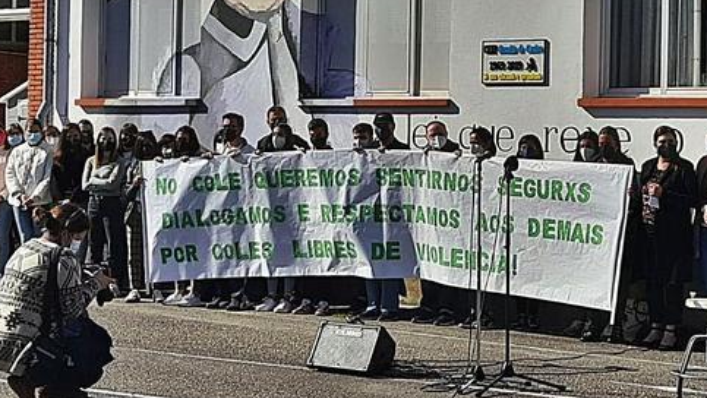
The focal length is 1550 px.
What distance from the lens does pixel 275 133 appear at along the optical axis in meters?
16.0

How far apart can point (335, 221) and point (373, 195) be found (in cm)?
50

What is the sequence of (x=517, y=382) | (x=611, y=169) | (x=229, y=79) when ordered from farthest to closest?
(x=229, y=79) → (x=611, y=169) → (x=517, y=382)

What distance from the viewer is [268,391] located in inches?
435

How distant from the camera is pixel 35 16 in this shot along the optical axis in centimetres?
2024

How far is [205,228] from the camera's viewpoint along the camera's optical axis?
15875 millimetres

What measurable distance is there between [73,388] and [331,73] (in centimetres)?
785

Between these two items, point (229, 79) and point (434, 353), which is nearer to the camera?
point (434, 353)

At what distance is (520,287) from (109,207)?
501 centimetres

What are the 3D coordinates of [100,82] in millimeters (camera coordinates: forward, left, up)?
(20029, 3244, 1496)

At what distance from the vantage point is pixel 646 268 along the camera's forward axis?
44.3 ft

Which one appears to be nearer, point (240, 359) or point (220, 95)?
point (240, 359)

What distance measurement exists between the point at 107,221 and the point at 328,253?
9.41 feet

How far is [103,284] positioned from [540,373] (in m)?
3.45

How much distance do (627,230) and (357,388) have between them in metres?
3.43

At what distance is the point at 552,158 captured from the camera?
15.4 meters

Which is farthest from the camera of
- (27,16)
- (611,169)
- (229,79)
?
(27,16)

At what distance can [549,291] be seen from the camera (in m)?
13.8

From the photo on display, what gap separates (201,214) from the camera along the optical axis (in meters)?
15.9

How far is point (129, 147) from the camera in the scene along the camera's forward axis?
1714cm

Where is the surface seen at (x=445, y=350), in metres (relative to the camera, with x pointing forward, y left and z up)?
(13.00, -0.77, -1.27)

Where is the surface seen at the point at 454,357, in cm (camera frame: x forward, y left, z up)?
(1259, -82, -129)
